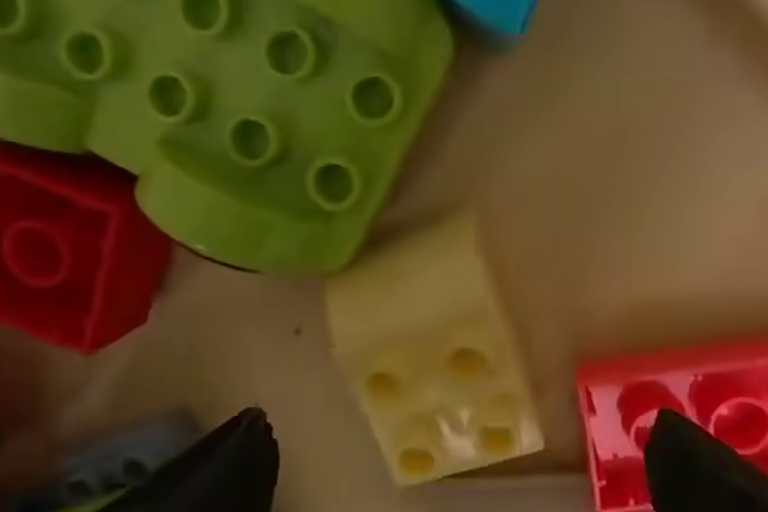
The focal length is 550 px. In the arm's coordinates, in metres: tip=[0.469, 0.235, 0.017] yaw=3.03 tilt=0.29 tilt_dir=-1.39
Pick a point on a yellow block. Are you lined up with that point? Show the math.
Yellow block: pixel (436, 355)
Spot straight below the gripper: (464, 397)
Offset right in the picture ≈ -0.005 m
Offset up in the picture ≈ 0.009 m
Picture right, in the arm's axes = (cos(yaw), sin(yaw)) = (cos(3.03), sin(3.03)) = (-0.994, 0.111)
Picture up, in the arm's axes = (-sin(yaw), cos(yaw)) = (-0.111, -0.994)
Move = offset right · picture right + offset up · picture up = -0.005 · (-0.994, 0.111) + 0.009 · (-0.111, -0.994) = (0.004, -0.010) m
New position = tip + move = (0.469, 0.235) + (0.004, -0.010) = (0.473, 0.225) m
Distance to move = √(0.004² + (-0.010)²) = 0.011 m
Lined up (within 0.02 m)? 0.011 < 0.02, so yes
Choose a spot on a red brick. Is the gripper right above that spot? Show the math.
Red brick: pixel (67, 248)
Spot straight below the gripper: (464, 397)
Offset right in the picture ≈ -0.073 m
Offset up in the picture ≈ 0.032 m
Picture right, in the arm's axes = (cos(yaw), sin(yaw)) = (cos(3.03), sin(3.03)) = (-0.994, 0.111)
Picture up, in the arm's axes = (-sin(yaw), cos(yaw)) = (-0.111, -0.994)
Move = offset right · picture right + offset up · picture up = -0.073 · (-0.994, 0.111) + 0.032 · (-0.111, -0.994) = (0.069, -0.040) m
New position = tip + move = (0.469, 0.235) + (0.069, -0.040) = (0.538, 0.195) m
Distance to move = √(0.069² + (-0.040)²) = 0.080 m
Lined up (within 0.02 m)? 0.080 ≥ 0.02, so no
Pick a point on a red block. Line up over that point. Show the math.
Red block: pixel (740, 412)
Spot straight below the gripper: (464, 397)
Offset right in the picture ≈ 0.056 m
Offset up in the picture ≈ -0.004 m
Picture right, in the arm's axes = (cos(yaw), sin(yaw)) = (cos(3.03), sin(3.03)) = (-0.994, 0.111)
Picture up, in the arm's axes = (-sin(yaw), cos(yaw)) = (-0.111, -0.994)
Move = offset right · picture right + offset up · picture up = 0.056 · (-0.994, 0.111) + (-0.004) · (-0.111, -0.994) = (-0.055, 0.010) m
New position = tip + move = (0.469, 0.235) + (-0.055, 0.010) = (0.414, 0.245) m
Distance to move = √((-0.055)² + 0.010²) = 0.056 m
Already lined up (within 0.02 m)? 0.056 ≥ 0.02, so no
